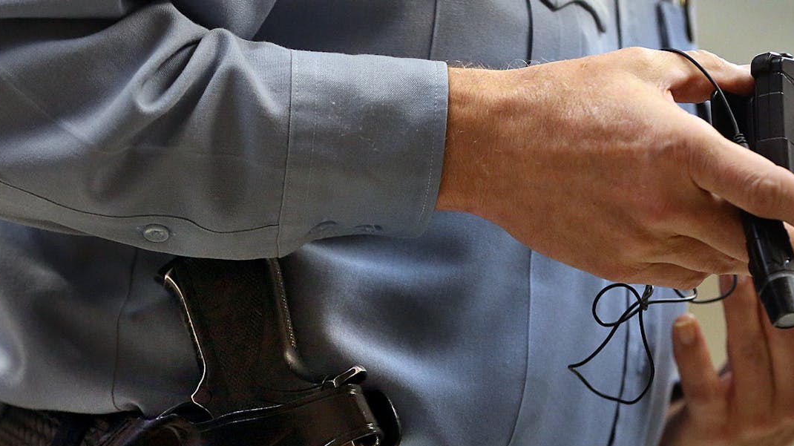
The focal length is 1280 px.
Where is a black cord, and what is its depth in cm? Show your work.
Location: (650, 292)
Edge pixels: (609, 399), (720, 86)
Size in the image = √((720 − 609)² + (399 − 86)²) = 332 px
Real size ≈ 14.8 cm
Distance from the camera = focal length × real size / size in the image = 1280 × 14.8 / 332 = 57.1 cm
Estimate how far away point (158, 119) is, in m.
0.495
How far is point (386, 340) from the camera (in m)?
0.577
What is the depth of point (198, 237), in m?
0.527
